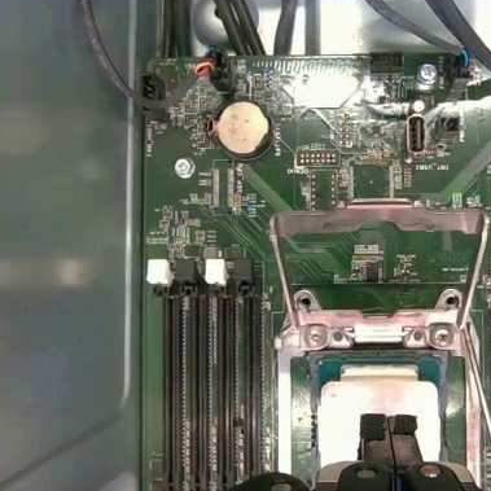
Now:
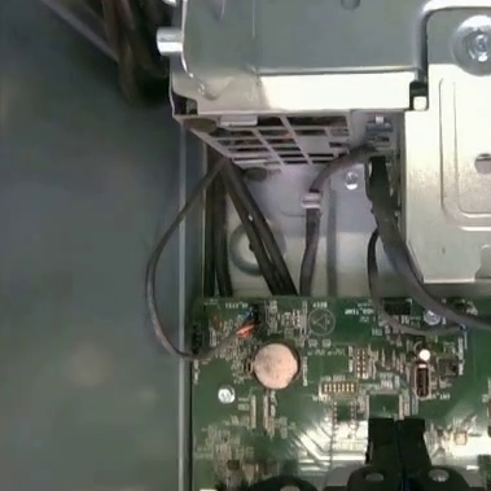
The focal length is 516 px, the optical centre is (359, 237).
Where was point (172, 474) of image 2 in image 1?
[117, 247]
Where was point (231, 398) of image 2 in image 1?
[190, 171]
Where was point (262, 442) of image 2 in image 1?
[226, 223]
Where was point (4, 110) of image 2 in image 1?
out of view
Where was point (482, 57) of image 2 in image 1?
out of view
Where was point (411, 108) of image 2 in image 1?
out of view
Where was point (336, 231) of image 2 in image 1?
out of view
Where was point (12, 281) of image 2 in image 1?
out of view
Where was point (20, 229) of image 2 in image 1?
out of view
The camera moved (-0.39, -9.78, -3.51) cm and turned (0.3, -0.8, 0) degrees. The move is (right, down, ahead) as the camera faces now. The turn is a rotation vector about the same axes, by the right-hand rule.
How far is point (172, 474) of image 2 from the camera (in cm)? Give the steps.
Same point in image 1: (117, 247)
Lens distortion: small
Corrected for the turn = (117, 247) rotated by (-0.3, 0.8, 0) degrees = (126, 250)
Shift in y = 250 - 474 = -224 px
Pixels from centre = 250 - 237 = 13 px
Depth = (focal length * move down - pixels from centre * move ahead) / shift = (516 * (-9.78) - 13 * (-3.51)) / (-224) = (-5046.48 - (-45.63)) / (-224) = -5000.85 / (-224) = 22.3 cm
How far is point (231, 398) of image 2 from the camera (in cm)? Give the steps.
Same point in image 1: (190, 171)
Lens distortion: small
Corrected for the turn = (190, 171) rotated by (-0.3, 0.8, 0) degrees = (198, 174)
Shift in y = 174 - 398 = -224 px
Pixels from centre = 174 - 237 = -63 px
Depth = (focal length * move down - pixels from centre * move ahead) / shift = (516 * (-9.78) - (-63) * (-3.51)) / (-224) = (-5046.48 - 221.13) / (-224) = -5267.61 / (-224) = 23.5 cm
